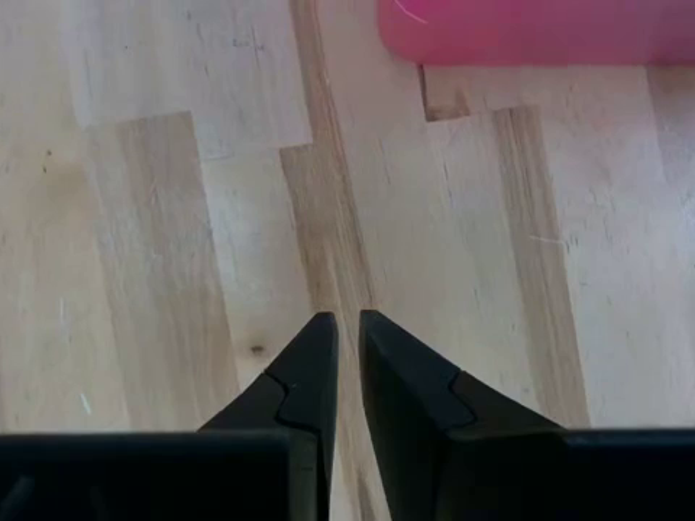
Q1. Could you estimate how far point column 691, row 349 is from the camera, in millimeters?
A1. 193

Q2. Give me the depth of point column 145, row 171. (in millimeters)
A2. 173

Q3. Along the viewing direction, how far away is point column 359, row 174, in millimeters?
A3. 180

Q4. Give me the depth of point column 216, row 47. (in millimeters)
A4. 175

